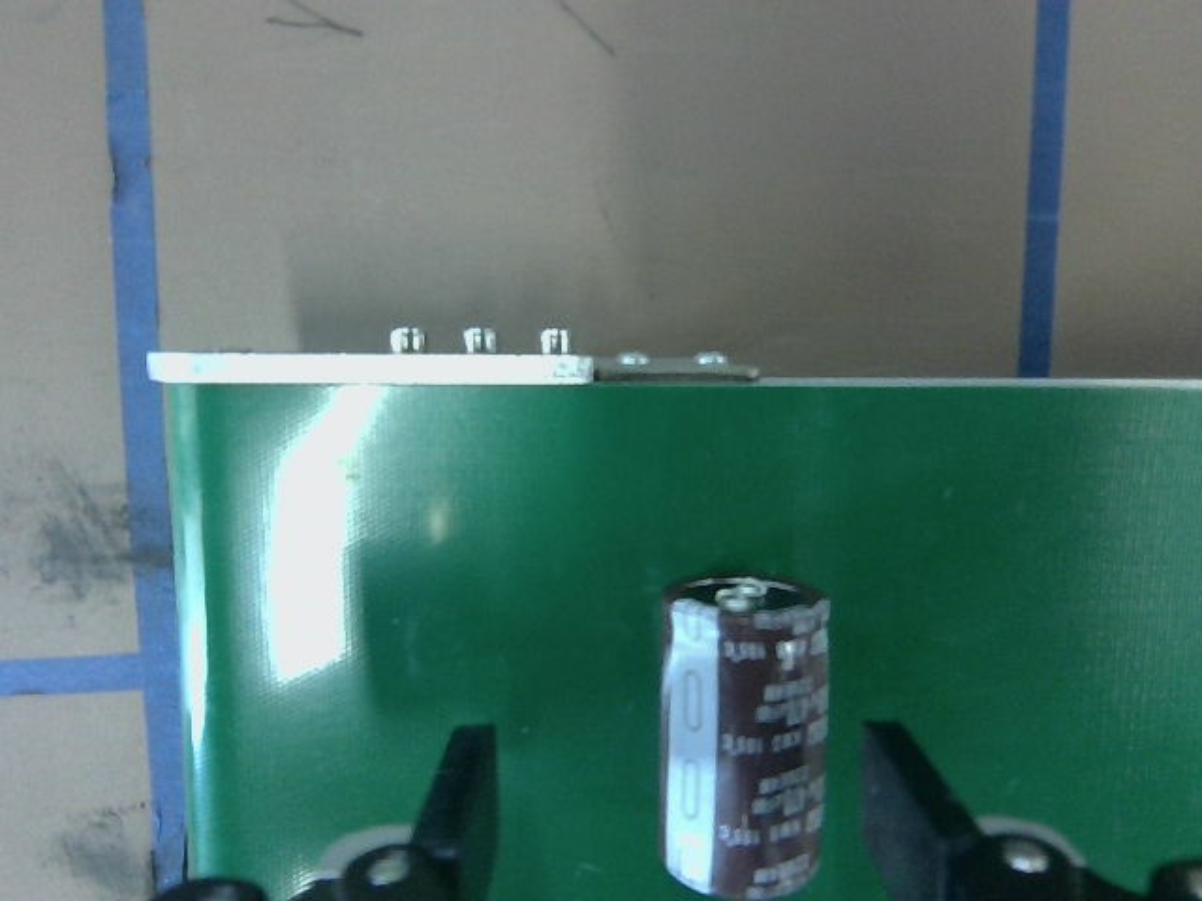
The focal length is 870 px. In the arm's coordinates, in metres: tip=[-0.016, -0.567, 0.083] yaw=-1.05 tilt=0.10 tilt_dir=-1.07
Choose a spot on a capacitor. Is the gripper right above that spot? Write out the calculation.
Capacitor: pixel (746, 734)
Spot straight below the gripper: (673, 765)
Gap right in the picture ≈ 0.012 m
Gap up in the picture ≈ 0.008 m
Picture right, in the arm's axes = (cos(yaw), sin(yaw)) = (cos(-1.05), sin(-1.05)) = (0.498, -0.867)
Picture up, in the arm's axes = (-sin(yaw), cos(yaw)) = (0.867, 0.498)
Move = gap right × picture right + gap up × picture up = 0.012 × (0.498, -0.867) + 0.008 × (0.867, 0.498) = (0.013, -0.006) m
New position = tip + move = (-0.016, -0.567) + (0.013, -0.006) = (-0.003, -0.573) m
Distance to move = √(0.013² + (-0.006)²) = 0.014 m
Lined up (within 0.02 m)? 0.014 < 0.02, so yes
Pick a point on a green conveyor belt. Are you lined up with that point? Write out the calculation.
Green conveyor belt: pixel (470, 562)
Spot straight below the gripper: (673, 765)
Gap right in the picture ≈ -0.037 m
Gap up in the picture ≈ 0.036 m
Picture right, in the arm's axes = (cos(yaw), sin(yaw)) = (cos(-1.05), sin(-1.05)) = (0.498, -0.867)
Picture up, in the arm's axes = (-sin(yaw), cos(yaw)) = (0.867, 0.498)
Move = gap right × picture right + gap up × picture up = -0.037 × (0.498, -0.867) + 0.036 × (0.867, 0.498) = (0.013, 0.050) m
New position = tip + move = (-0.016, -0.567) + (0.013, 0.050) = (-0.003, -0.517) m
Distance to move = √(0.013² + 0.050²) = 0.052 m
Lined up (within 0.02 m)? 0.052 ≥ 0.02, so no
